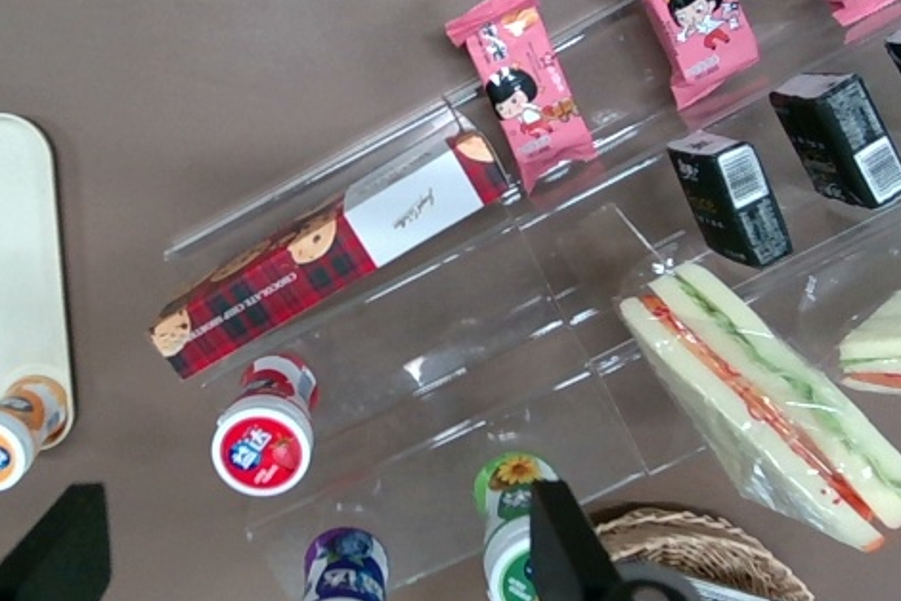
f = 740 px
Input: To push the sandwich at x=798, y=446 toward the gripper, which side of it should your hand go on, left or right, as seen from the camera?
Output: Right.
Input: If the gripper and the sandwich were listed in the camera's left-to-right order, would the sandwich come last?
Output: Yes.
